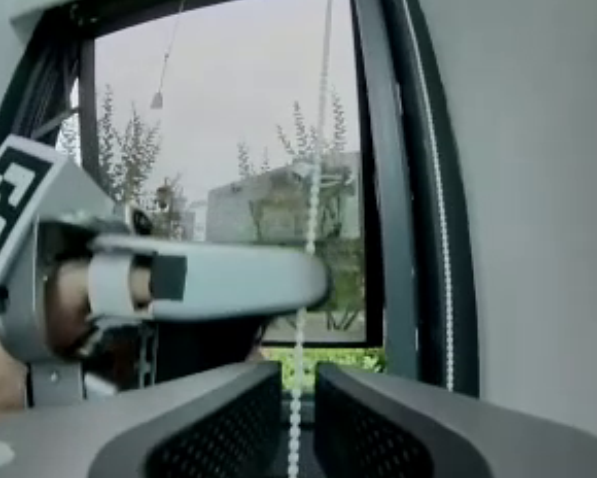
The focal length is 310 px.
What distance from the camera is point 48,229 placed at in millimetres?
105

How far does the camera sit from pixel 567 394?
0.128 metres

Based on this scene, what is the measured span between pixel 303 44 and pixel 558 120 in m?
0.535

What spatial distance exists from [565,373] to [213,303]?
18.5 cm

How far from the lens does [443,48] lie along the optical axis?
28.6 cm

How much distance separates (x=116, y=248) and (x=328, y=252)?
512 millimetres

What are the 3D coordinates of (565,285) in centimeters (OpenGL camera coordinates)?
(14.3, -2.7, -13.6)

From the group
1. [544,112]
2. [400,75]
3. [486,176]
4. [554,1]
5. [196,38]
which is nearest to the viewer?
[554,1]

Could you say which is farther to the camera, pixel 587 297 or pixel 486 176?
pixel 486 176

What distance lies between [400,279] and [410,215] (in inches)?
2.77

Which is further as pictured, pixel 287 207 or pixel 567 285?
pixel 287 207

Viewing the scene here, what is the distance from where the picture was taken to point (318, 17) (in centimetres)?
52.1

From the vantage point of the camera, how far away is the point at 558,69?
0.388ft

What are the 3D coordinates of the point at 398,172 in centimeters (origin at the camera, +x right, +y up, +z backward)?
(11.3, 7.5, -33.5)

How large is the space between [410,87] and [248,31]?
401 mm

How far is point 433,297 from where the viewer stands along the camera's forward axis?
29.5cm

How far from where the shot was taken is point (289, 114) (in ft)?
1.886

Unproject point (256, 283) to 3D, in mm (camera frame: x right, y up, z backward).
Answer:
(-17, -18, -123)

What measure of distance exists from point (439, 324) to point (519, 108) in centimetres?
20.2

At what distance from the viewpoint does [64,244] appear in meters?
0.114

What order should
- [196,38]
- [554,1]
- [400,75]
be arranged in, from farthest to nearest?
1. [196,38]
2. [400,75]
3. [554,1]

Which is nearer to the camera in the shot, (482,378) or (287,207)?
(482,378)

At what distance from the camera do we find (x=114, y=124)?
63.0cm
